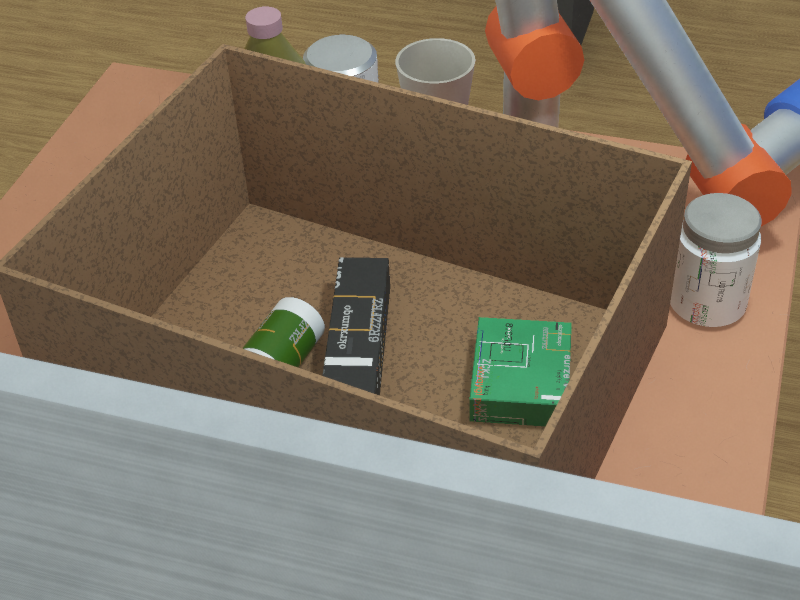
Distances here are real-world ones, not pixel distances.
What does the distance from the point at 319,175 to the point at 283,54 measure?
0.107m

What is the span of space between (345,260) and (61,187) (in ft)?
1.047

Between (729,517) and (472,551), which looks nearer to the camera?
(729,517)

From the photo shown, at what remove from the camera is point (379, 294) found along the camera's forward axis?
1.023m

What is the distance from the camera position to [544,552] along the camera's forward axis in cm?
50.8

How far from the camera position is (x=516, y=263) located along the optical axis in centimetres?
106.2

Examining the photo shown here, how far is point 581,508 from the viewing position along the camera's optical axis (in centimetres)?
49.0

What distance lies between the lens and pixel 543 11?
39.72 inches

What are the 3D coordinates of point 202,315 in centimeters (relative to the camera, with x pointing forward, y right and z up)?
(106.4, -16.6, -1.3)

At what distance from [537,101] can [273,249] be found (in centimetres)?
26.3

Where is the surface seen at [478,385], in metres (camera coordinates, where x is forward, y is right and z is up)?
(0.960, 0.059, -0.065)

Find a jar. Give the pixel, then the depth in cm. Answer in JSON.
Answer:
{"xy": [716, 259], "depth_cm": 97.8}

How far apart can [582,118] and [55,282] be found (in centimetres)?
163.7

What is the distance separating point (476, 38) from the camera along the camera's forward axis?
2626mm

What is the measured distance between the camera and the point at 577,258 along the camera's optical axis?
3.368ft

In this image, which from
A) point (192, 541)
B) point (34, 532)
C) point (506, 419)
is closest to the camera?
point (192, 541)

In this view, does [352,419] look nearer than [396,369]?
Yes

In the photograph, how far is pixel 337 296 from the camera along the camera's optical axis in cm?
102.4
